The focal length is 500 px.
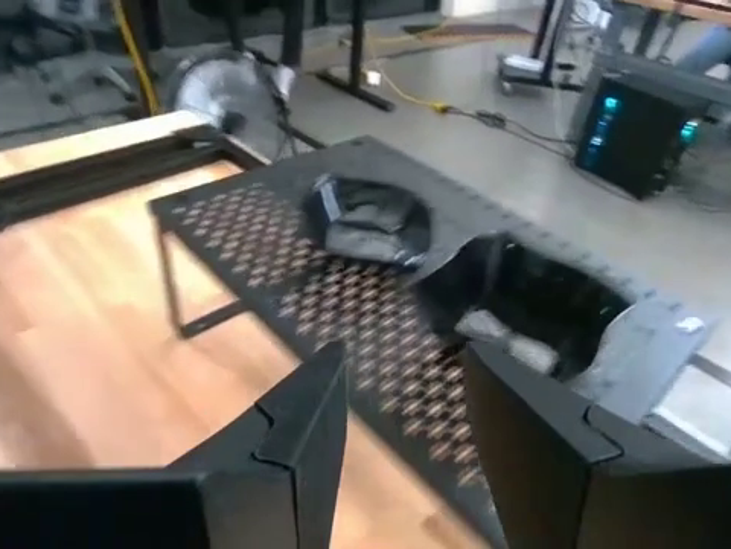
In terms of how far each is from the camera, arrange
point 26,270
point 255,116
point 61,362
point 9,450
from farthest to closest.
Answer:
point 255,116 → point 26,270 → point 61,362 → point 9,450

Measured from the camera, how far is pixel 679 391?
1502 millimetres

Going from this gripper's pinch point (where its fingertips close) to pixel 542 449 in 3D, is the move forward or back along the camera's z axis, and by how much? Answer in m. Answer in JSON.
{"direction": "back", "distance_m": 0.040}

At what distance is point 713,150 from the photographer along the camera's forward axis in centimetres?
254.1

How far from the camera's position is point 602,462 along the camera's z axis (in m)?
0.057

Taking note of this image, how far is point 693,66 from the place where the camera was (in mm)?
2402

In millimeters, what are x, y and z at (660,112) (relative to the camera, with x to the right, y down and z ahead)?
(1377, -758, 2285)

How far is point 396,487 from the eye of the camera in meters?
0.342

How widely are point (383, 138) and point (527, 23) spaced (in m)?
2.843

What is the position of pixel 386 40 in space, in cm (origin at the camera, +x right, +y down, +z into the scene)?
(17.0, -190.8, 403.6)

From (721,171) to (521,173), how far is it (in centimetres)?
106.4

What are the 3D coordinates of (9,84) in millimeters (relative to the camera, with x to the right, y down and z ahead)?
(-1956, -1043, 2722)

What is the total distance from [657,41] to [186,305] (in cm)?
300.7

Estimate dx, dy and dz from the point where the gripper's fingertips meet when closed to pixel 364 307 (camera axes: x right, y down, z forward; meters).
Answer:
(-0.012, -0.001, 0.173)

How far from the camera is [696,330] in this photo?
0.294 m

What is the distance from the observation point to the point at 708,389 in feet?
4.975

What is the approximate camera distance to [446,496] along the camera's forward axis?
0.201m

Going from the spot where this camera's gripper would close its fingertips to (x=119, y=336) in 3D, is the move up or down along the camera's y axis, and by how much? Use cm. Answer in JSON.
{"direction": "down", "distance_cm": 3.4}

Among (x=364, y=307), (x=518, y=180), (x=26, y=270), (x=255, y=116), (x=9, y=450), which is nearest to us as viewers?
(x=364, y=307)

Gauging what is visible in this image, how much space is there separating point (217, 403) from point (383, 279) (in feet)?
0.585

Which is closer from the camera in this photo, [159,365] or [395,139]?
[159,365]

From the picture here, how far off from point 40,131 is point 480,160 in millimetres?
2176

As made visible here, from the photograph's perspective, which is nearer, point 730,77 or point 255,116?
point 255,116

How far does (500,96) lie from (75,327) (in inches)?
135.39

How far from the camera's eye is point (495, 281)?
0.270 metres

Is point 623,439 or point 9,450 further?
point 9,450

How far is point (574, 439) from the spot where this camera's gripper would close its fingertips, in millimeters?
48
